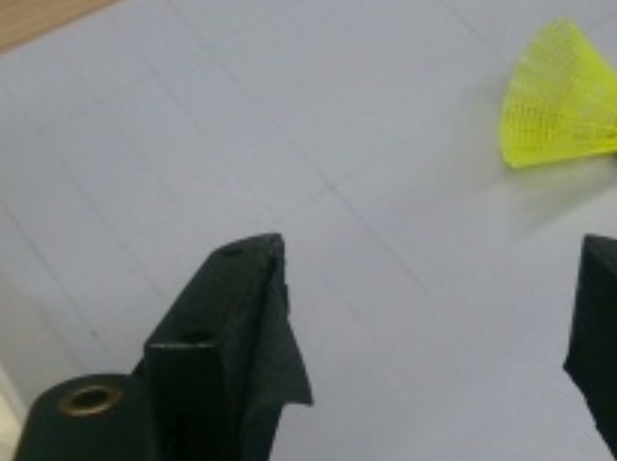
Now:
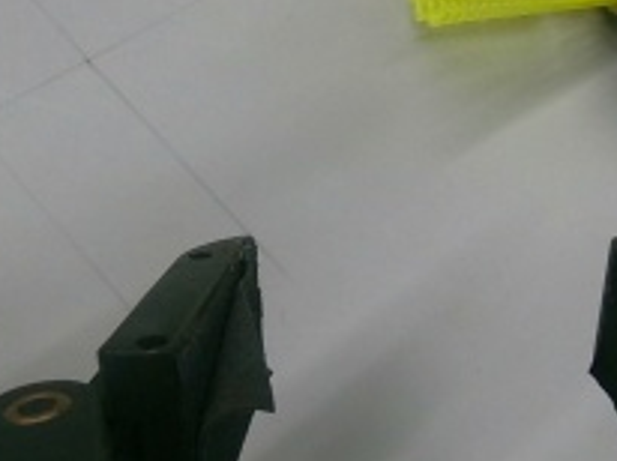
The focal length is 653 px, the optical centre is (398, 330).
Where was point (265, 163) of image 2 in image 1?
[420, 241]
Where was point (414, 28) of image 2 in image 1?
[503, 167]
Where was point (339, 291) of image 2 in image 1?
[459, 310]
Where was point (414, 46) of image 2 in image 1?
[502, 176]
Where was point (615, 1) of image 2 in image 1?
out of view
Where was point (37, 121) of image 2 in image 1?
[307, 219]
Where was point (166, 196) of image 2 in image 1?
[371, 258]
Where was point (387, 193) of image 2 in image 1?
[486, 258]
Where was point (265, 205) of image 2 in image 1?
[421, 264]
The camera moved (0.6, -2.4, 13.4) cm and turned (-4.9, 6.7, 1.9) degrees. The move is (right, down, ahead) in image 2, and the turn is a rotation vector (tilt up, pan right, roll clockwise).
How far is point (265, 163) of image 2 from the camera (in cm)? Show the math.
Same point in image 1: (420, 241)
Lens distortion: small
Without the rotation = (420, 241) rotated by (4.9, -6.7, -1.9) degrees = (339, 183)
Disparity in x = 339 - 265 = 74 px
Pixels from centre = 339 - 398 = -59 px
Depth = (focal length × move right - pixels from centre × move ahead) / disparity = (653 × 0.6 - (-59) × 13.4) / 74 = (391.8 - (-790.6)) / 74 = 1182.4 / 74 = 16.0 cm
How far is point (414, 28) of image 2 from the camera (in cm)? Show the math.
Same point in image 1: (503, 167)
Lens distortion: small
Without the rotation = (503, 167) rotated by (4.9, -6.7, -1.9) degrees = (421, 106)
Disparity in y = 106 - 28 = 78 px
Pixels from centre = 106 - 330 = -224 px
Depth = (focal length × move down - pixels from centre × move ahead) / disparity = (653 × (-2.4) - (-224) × 13.4) / 78 = (-1567.2 - (-3001.6)) / 78 = 1434.4 / 78 = 18.4 cm
